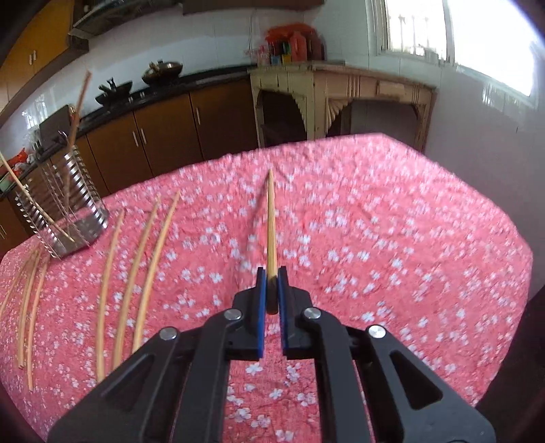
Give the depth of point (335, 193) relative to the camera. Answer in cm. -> 26.6cm
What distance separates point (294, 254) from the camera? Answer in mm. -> 193mm
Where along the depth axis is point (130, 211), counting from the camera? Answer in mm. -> 265mm
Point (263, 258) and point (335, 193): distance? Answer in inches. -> 5.4in
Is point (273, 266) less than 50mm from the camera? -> No
